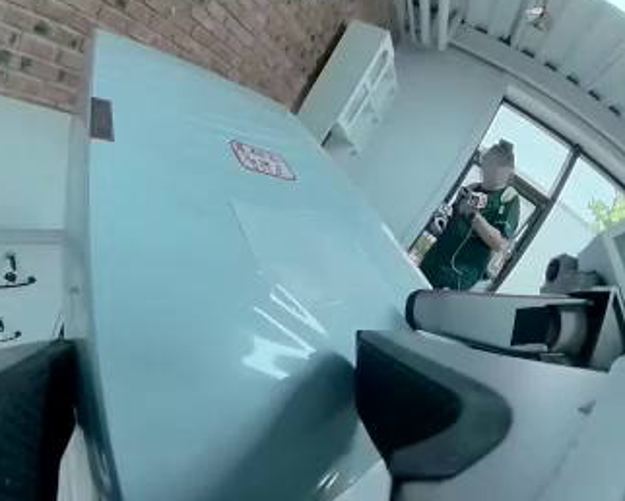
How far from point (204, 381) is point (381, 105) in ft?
8.35

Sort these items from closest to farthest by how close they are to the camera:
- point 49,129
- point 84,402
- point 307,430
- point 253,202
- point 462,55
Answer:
1. point 84,402
2. point 307,430
3. point 253,202
4. point 49,129
5. point 462,55

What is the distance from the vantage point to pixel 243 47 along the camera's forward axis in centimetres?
109.6

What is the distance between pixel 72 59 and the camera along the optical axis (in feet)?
1.77

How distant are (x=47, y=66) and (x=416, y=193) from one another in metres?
2.83

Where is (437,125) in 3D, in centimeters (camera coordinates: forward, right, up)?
(263.9, 120.8, 109.2)

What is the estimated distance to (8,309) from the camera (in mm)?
295

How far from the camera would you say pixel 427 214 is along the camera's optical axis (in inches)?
109.87

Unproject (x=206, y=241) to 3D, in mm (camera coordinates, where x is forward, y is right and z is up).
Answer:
(97, -36, 2)

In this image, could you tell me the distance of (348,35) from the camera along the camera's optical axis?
1597 mm

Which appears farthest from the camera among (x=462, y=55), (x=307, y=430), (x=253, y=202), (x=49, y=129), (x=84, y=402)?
(x=462, y=55)

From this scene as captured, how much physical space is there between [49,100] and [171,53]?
47.9cm

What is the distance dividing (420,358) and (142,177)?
0.10 m

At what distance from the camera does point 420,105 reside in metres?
2.62

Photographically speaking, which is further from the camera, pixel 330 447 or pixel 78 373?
pixel 330 447

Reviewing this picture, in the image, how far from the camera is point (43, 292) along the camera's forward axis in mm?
350

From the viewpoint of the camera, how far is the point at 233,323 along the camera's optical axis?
87 millimetres

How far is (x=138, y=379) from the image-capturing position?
0.06 m

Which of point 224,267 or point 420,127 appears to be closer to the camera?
point 224,267

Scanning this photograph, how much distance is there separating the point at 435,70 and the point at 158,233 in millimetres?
3217

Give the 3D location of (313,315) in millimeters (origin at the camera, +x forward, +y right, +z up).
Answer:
(113, 1, -24)

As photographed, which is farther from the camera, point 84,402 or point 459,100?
point 459,100

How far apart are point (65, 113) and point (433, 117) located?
9.450 feet
